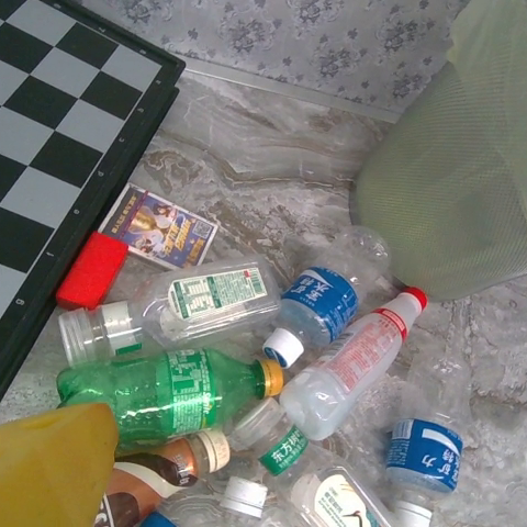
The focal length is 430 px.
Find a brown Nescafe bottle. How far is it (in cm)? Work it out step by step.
Pixel: (147, 477)
Endpoints: (140, 452), (169, 495)
Apparent span = sqrt((169 - 140)^2 + (495 - 452)^2) = 52 px
Real span: about 3.6 cm
Depth = focal length * real span / apparent span = 430 * 3.6 / 52 = 29.8 cm
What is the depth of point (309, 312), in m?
0.371
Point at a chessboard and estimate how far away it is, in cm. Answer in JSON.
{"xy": [69, 93], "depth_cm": 36.6}
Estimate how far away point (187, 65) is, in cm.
48.9
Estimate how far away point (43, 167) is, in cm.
33.3
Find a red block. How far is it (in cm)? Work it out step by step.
Pixel: (93, 271)
Endpoints: (73, 263), (111, 285)
Apparent span = sqrt((111 - 73)^2 + (285 - 263)^2) = 44 px
Real span: about 3.2 cm
Depth = focal length * real span / apparent span = 430 * 3.2 / 44 = 31.3 cm
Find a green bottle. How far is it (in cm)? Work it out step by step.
Pixel: (165, 395)
Endpoints: (165, 352), (177, 434)
Apparent span = sqrt((177 - 165)^2 + (434 - 352)^2) = 83 px
Real span: about 5.8 cm
Depth = focal length * real span / apparent span = 430 * 5.8 / 83 = 30.0 cm
